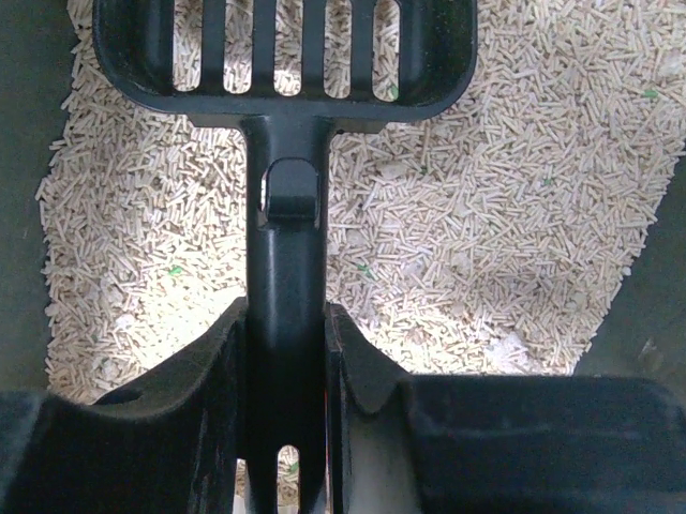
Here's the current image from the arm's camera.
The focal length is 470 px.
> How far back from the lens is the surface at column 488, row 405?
0.035 m
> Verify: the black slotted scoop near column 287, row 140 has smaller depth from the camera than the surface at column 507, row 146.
Yes
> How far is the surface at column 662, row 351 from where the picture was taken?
0.181 m
